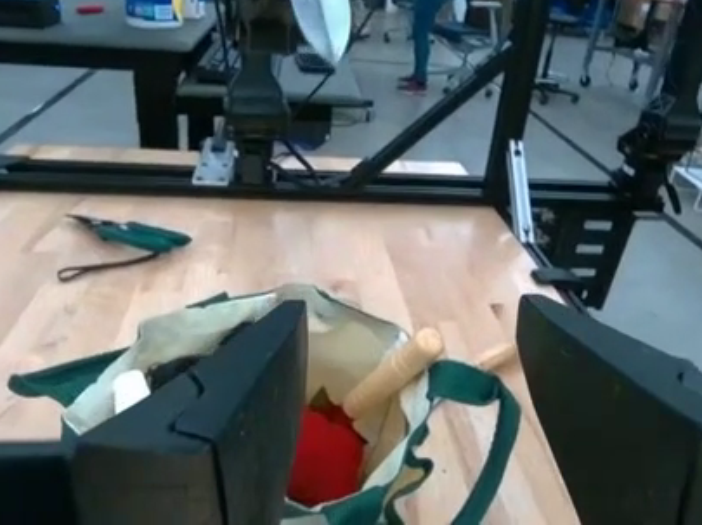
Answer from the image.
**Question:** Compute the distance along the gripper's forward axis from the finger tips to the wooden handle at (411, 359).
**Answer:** around 158mm

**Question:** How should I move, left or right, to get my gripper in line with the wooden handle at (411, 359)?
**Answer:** right

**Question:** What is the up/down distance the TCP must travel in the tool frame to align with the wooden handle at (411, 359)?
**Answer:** 117mm down

